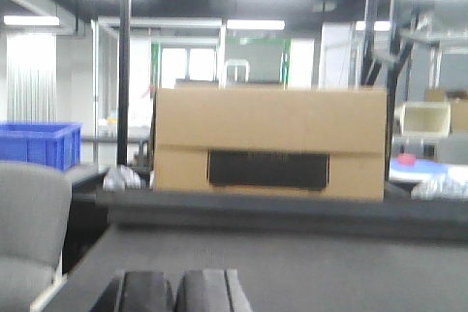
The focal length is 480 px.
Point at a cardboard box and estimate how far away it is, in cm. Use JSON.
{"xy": [318, 139], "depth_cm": 92.8}
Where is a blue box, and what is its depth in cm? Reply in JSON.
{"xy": [48, 143], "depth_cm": 149.8}
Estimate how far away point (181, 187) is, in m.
0.946
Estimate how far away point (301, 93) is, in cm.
94.4
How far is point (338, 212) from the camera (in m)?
0.912
